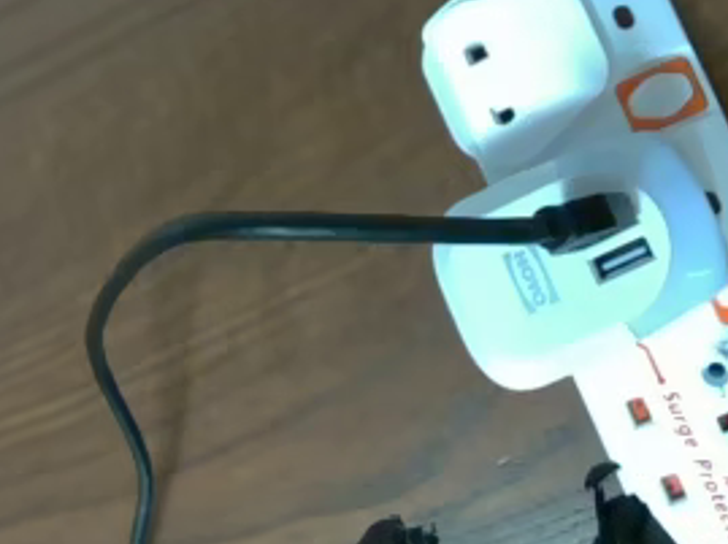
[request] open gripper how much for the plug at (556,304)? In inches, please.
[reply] 1.9 in
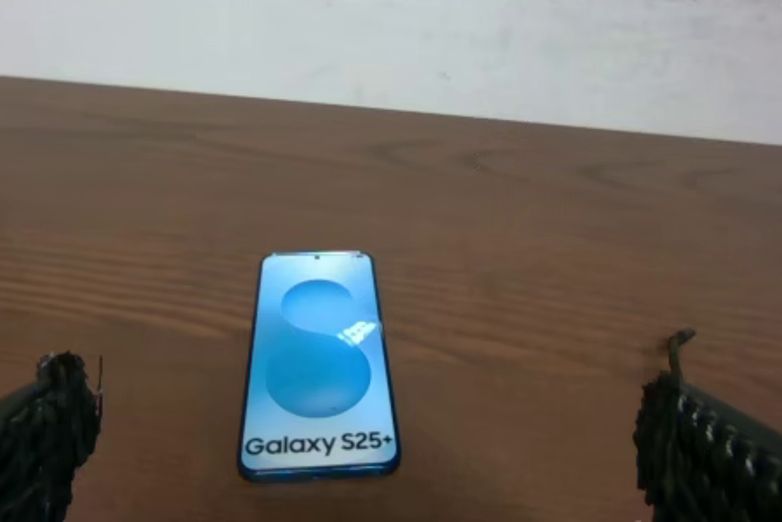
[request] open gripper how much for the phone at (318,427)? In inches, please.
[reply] 2.9 in
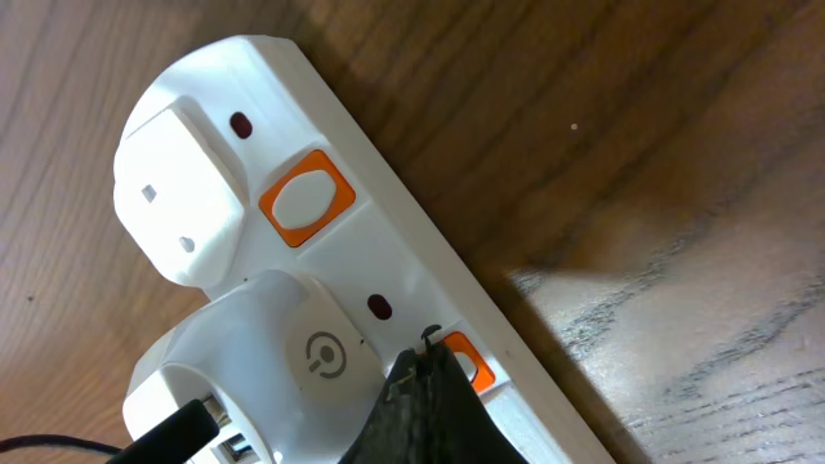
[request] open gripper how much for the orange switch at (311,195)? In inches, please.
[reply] 0.6 in
